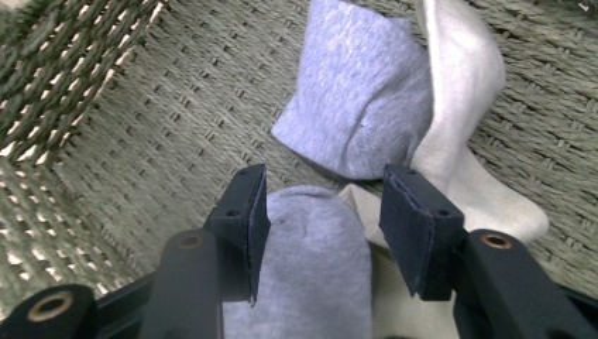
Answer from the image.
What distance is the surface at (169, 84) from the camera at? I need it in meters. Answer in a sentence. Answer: The depth of the surface at (169, 84) is 0.197 meters.
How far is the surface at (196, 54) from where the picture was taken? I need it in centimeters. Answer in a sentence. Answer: Looking through the camera, the surface at (196, 54) is about 19.5 centimeters away.
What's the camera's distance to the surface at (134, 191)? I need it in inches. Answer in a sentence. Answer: The surface at (134, 191) has a depth from the camera of 7.6 inches.
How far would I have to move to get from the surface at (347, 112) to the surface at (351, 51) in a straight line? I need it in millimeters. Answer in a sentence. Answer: In the real scene, the surface at (347, 112) and the surface at (351, 51) are separated by 30 millimeters, point to point.
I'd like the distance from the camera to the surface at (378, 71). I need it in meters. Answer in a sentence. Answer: In camera coordinates, the surface at (378, 71) has a depth of 0.139 meters.
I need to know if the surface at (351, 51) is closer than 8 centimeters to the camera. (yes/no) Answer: no
